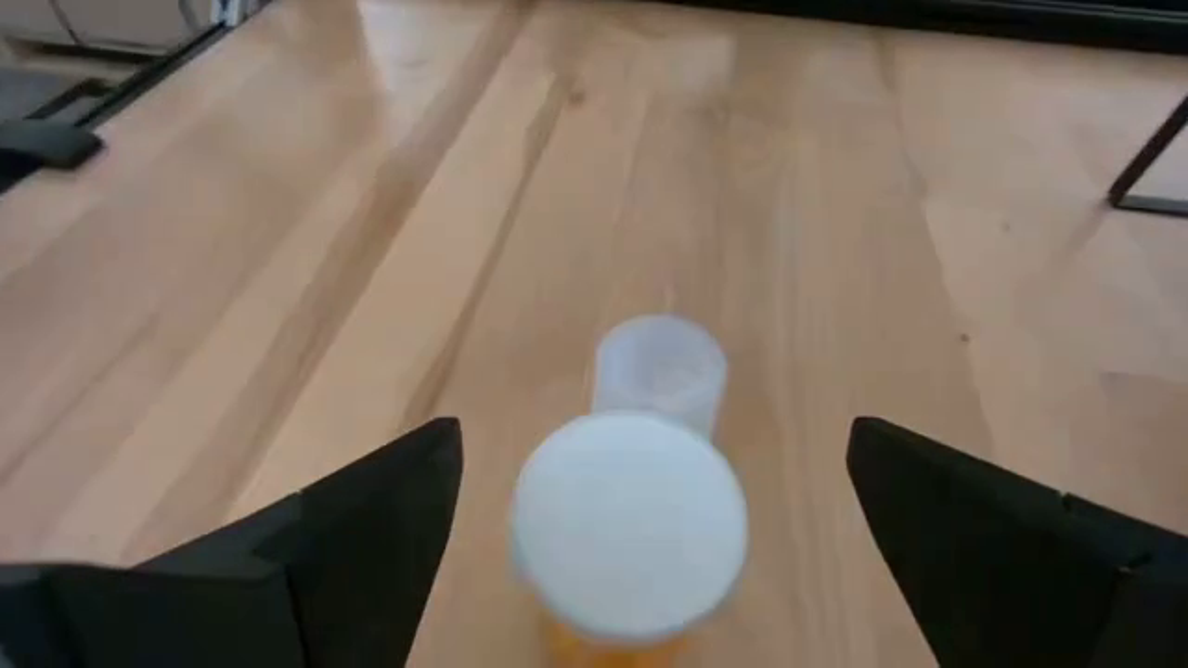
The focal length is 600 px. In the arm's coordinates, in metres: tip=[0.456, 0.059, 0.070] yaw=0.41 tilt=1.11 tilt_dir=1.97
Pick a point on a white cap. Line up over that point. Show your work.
White cap: pixel (628, 503)
Going straight down, the gripper lands at: (650, 473)
Offset right in the picture ≈ -0.005 m
Offset up in the picture ≈ -0.007 m
Picture right, in the arm's axes = (cos(yaw), sin(yaw)) = (cos(0.41), sin(0.41)) = (0.917, 0.399)
Picture up, in the arm's axes = (-sin(yaw), cos(yaw)) = (-0.399, 0.917)
Move = offset right × picture right + offset up × picture up = -0.005 × (0.917, 0.399) + (-0.007) × (-0.399, 0.917) = (-0.002, -0.008) m
Goal = tip + move = (0.456, 0.059) + (-0.002, -0.008) = (0.454, 0.051) m
Distance to move = √((-0.002)² + (-0.008)²) = 0.008 m
Already lined up (within 0.02 m)? 0.008 < 0.02, so yes
